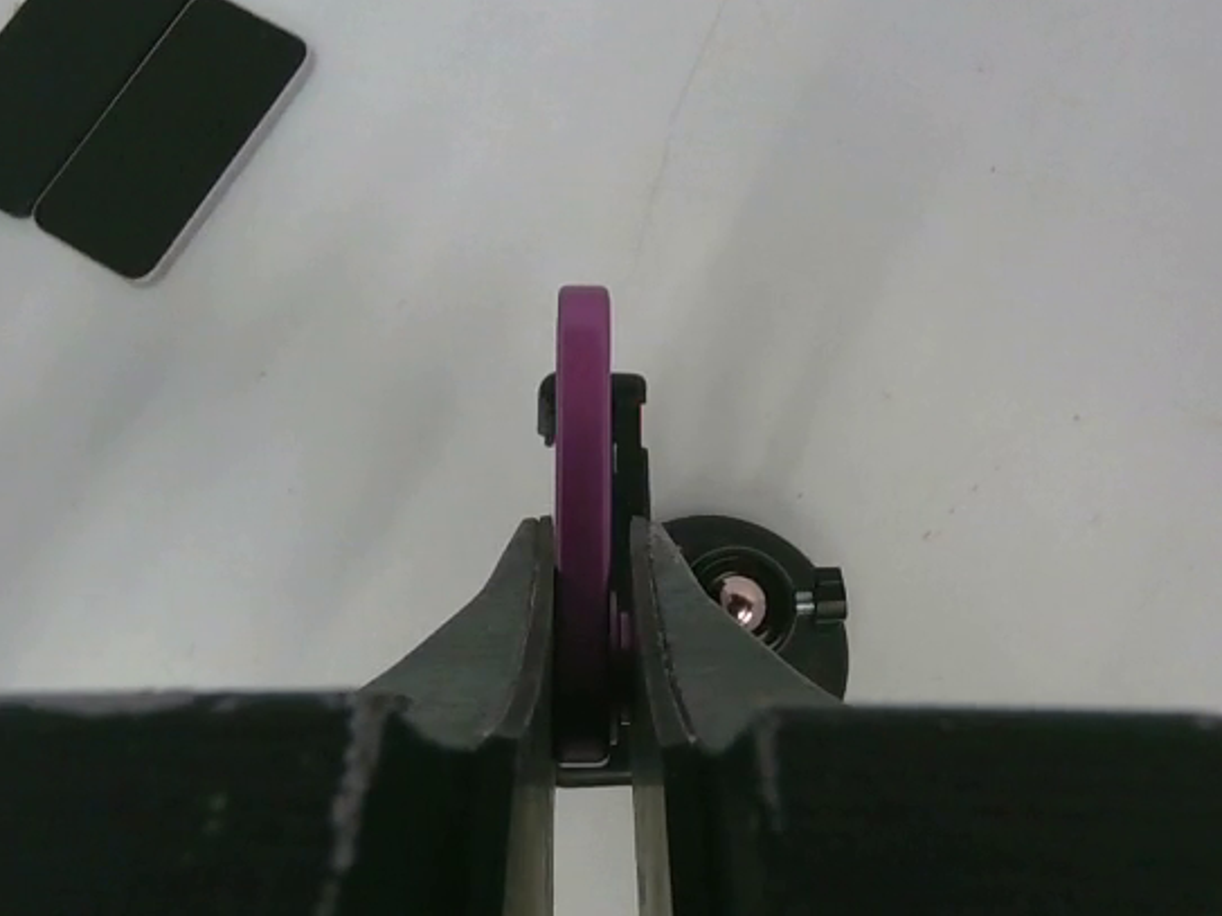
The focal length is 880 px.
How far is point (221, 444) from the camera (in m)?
0.393
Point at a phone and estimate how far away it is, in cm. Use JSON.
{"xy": [147, 174], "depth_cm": 41.8}
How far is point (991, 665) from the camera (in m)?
0.374
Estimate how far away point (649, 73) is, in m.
0.438
